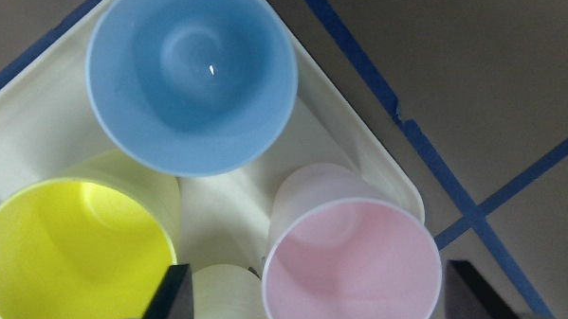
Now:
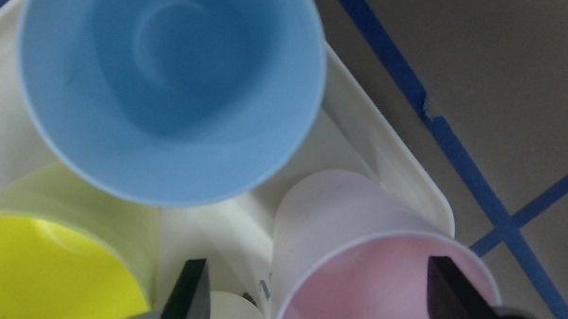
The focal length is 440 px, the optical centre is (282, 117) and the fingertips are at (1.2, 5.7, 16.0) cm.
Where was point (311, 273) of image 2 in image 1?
[295, 235]
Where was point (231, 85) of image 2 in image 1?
[236, 94]
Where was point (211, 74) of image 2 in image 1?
[220, 85]
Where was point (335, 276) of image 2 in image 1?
[318, 245]
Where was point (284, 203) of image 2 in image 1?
[280, 191]
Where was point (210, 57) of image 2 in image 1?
[220, 72]
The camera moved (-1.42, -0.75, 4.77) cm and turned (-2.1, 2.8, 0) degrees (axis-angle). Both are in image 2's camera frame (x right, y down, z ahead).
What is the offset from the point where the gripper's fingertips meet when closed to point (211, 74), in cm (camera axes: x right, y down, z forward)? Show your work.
Same point in image 1: (220, 85)
Lens distortion: small, but the point shifts too little to triangulate reliably
Depth by eye ≈ 18.9 cm
Right of the camera = (x - centre x) * depth / focal length = (211 - 282) * 18.9 / 440 = -3.0 cm
Down from the camera = (y - centre y) * depth / focal length = (74 - 117) * 18.9 / 440 = -1.8 cm
From the fingertips = (right, down, depth) - fingertips = (-3.0, -1.8, 18.9) - (1.2, 5.7, 16.0) = (-4.2, -7.5, 2.9) cm
Would the fingertips close on that exact spot? no
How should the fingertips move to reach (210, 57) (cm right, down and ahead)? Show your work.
Same point in image 1: (220, 72)
Lens distortion: small, but the point shifts too little to triangulate reliably
Depth by eye ≈ 18.8 cm
Right of the camera = (x - centre x) * depth / focal length = (210 - 282) * 18.8 / 440 = -3.1 cm
Down from the camera = (y - centre y) * depth / focal length = (57 - 117) * 18.8 / 440 = -2.6 cm
From the fingertips = (right, down, depth) - fingertips = (-3.1, -2.6, 18.8) - (1.2, 5.7, 16.0) = (-4.3, -8.3, 2.8) cm
Would the fingertips close on that exact spot? no
